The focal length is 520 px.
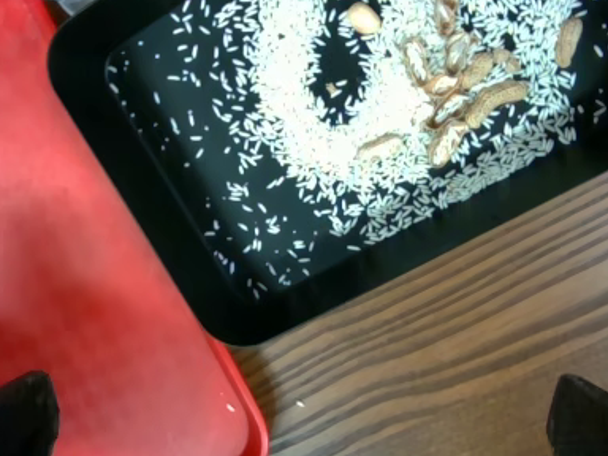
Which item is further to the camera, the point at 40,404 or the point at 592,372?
the point at 592,372

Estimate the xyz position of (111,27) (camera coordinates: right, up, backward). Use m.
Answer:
(-0.099, 0.103, -0.259)

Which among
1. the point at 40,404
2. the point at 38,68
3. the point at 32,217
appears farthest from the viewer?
the point at 32,217

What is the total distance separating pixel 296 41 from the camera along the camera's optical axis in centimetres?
26.7

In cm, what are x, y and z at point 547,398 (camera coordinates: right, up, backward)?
(14.2, -10.0, -30.3)

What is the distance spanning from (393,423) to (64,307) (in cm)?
21.6

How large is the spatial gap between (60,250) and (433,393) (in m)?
0.241

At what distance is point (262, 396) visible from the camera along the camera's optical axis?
323 mm

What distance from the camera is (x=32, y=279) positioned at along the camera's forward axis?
31.9 cm

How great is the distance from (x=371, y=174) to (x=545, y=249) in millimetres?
104

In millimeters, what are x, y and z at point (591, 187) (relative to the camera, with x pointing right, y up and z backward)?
(153, 22, -271)

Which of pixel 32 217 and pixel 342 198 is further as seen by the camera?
pixel 32 217

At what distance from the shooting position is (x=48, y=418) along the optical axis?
93 millimetres

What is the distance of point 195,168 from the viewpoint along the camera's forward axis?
0.952ft

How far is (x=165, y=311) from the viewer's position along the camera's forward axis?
315mm

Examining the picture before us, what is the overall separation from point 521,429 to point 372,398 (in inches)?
3.54

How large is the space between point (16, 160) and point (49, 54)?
0.088 m

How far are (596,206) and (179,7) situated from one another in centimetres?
24.7

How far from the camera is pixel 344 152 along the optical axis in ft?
0.915

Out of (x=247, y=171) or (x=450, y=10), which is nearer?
(x=450, y=10)

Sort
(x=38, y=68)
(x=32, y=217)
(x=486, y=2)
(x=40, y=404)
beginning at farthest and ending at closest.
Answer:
(x=32, y=217)
(x=38, y=68)
(x=486, y=2)
(x=40, y=404)

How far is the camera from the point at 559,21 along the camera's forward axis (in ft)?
0.826

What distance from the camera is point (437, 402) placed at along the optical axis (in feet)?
1.022
